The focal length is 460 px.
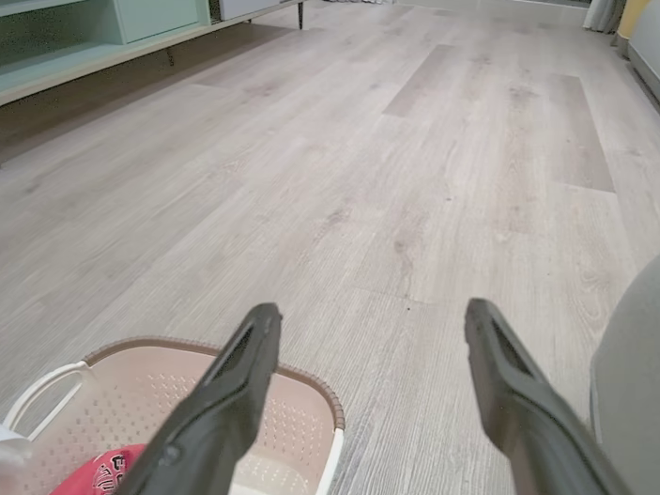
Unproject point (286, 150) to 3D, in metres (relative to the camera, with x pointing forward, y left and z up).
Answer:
(1.380, 0.124, 0.281)

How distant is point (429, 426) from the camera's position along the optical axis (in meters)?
0.639

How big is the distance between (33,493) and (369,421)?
1.259 feet

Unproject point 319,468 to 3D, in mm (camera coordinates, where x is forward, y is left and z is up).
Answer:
(484, 10, -226)

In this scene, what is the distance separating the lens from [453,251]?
0.977 m

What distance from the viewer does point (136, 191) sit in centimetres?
117.1

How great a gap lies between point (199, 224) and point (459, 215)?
1.955ft

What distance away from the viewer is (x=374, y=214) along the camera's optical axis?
109.7 cm

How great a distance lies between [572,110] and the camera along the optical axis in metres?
1.786

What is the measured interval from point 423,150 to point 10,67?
1.174m

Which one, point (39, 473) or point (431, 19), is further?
point (431, 19)

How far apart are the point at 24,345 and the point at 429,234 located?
76.9 centimetres

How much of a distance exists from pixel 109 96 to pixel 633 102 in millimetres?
2094

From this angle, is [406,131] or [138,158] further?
[406,131]

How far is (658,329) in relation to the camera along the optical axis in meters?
0.414

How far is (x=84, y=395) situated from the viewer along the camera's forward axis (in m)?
0.532

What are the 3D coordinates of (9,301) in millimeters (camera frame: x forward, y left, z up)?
(851, 553, -95)

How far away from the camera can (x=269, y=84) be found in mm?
1909

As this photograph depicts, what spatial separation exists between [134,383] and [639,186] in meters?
1.329

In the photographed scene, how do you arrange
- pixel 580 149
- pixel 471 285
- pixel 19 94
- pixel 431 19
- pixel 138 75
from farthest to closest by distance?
pixel 431 19 → pixel 138 75 → pixel 580 149 → pixel 19 94 → pixel 471 285

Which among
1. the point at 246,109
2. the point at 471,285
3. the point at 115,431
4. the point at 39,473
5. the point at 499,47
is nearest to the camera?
the point at 39,473

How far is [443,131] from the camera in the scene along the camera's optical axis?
155.2 cm
